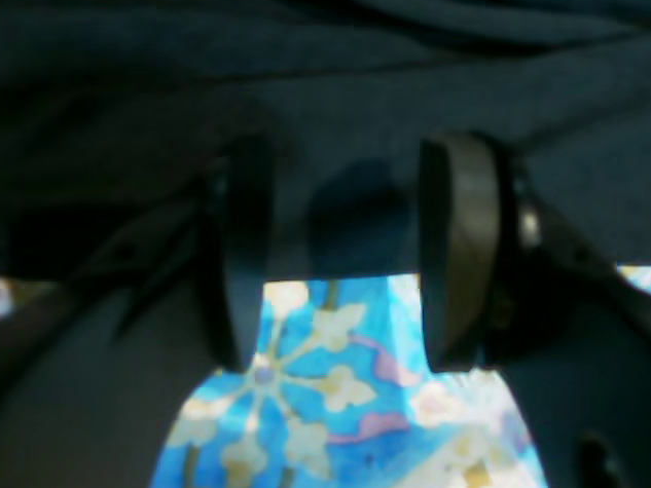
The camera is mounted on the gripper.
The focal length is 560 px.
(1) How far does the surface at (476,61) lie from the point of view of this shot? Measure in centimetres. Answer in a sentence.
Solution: The distance from the camera to the surface at (476,61) is 15.4 centimetres.
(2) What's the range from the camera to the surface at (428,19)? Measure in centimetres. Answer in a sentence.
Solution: The camera's distance to the surface at (428,19) comes out to 15.1 centimetres.
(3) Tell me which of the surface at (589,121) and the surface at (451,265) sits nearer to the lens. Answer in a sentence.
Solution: From the camera's viewpoint, the closer of the surface at (589,121) and the surface at (451,265) is the surface at (451,265).
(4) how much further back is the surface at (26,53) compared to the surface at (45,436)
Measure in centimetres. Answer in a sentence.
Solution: Depth-wise, the surface at (26,53) exceeds the surface at (45,436) by 7.9 centimetres.
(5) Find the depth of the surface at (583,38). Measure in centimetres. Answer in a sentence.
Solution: By my estimate, the surface at (583,38) is 15.5 centimetres from the camera.
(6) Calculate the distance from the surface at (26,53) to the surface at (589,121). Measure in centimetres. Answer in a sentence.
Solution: Measured in 3D, the distance from the surface at (26,53) to the surface at (589,121) is 15.3 centimetres.
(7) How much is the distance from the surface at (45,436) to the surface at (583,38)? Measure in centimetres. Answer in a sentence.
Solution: A straight line from the surface at (45,436) to the surface at (583,38) would be 16.1 centimetres long.
